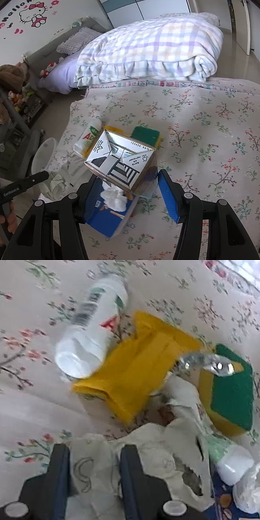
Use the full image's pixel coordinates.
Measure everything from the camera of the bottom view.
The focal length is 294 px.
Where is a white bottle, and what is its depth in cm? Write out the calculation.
Location: (92, 330)
Edges: (73, 315), (114, 338)
Apparent size = √((114 - 73)² + (338 - 315)²) = 47 px
Actual size ≈ 3.9 cm
Depth = focal length · actual size / apparent size = 294 · 3.9 / 47 = 24.4 cm
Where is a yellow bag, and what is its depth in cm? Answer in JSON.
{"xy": [140, 368], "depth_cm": 23.7}
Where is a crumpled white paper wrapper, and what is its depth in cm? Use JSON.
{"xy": [97, 487], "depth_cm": 10.3}
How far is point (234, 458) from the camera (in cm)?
20.8
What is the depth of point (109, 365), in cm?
24.2
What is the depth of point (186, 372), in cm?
29.2
